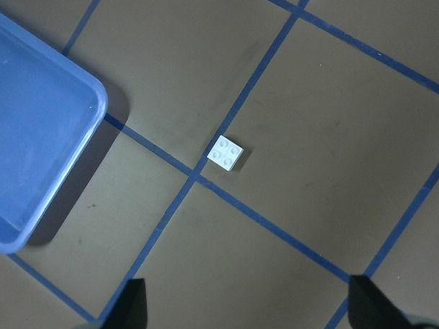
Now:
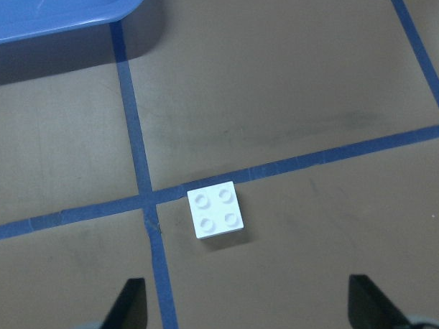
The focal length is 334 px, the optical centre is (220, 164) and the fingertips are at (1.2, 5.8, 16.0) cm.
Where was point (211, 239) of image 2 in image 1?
[235, 166]
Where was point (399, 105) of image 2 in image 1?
[260, 26]
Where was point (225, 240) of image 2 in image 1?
[241, 161]
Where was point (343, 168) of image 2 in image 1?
[263, 81]
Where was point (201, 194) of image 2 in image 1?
[213, 152]
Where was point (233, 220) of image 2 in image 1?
[235, 150]
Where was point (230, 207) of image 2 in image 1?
[230, 146]
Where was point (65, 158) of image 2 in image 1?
[144, 191]
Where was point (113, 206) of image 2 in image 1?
[183, 191]
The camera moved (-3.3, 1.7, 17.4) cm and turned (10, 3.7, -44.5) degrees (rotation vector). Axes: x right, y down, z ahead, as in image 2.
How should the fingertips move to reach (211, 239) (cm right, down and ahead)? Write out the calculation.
Same point in image 1: (235, 166)
Lens distortion: small
Corrected for the turn = (235, 166) rotated by (-10, -3.7, 44.5) degrees = (188, 221)
Shift in x = 188 - 211 = -23 px
Pixels from centre = 188 - 220 = -32 px
Depth = (focal length * move right - pixels from centre * move ahead) / shift = (334 * (-3.3) - (-32) * 17.4) / (-23) = (-1102.2 - (-556.8)) / (-23) = -545.4 / (-23) = 23.7 cm
Right of the camera = (x - centre x) * depth / focal length = (211 - 220) * 23.7 / 334 = -0.6 cm
Down from the camera = (y - centre y) * depth / focal length = (239 - 164) * 23.7 / 334 = 5.3 cm
Offset = (right, down, depth) - fingertips = (-0.6, 5.3, 23.7) - (1.2, 5.8, 16.0) = (-1.8, -0.5, 7.7) cm
Would closing now pinch that exact spot? no
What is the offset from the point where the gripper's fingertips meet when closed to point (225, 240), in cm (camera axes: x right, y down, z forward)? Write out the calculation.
Same point in image 1: (241, 161)
Lens distortion: small
Corrected for the turn = (241, 161) rotated by (-10, -3.7, 44.5) degrees = (196, 222)
Shift in x = 196 - 225 = -29 px
Pixels from centre = 196 - 220 = -24 px
Depth = (focal length * move right - pixels from centre * move ahead) / shift = (334 * (-3.3) - (-24) * 17.4) / (-29) = (-1102.2 - (-417.6)) / (-29) = -684.6 / (-29) = 23.6 cm
Right of the camera = (x - centre x) * depth / focal length = (225 - 220) * 23.6 / 334 = 0.4 cm
Down from the camera = (y - centre y) * depth / focal length = (240 - 164) * 23.6 / 334 = 5.4 cm
Offset = (right, down, depth) - fingertips = (0.4, 5.4, 23.6) - (1.2, 5.8, 16.0) = (-0.8, -0.4, 7.6) cm
Would closing now pinch that exact spot? no
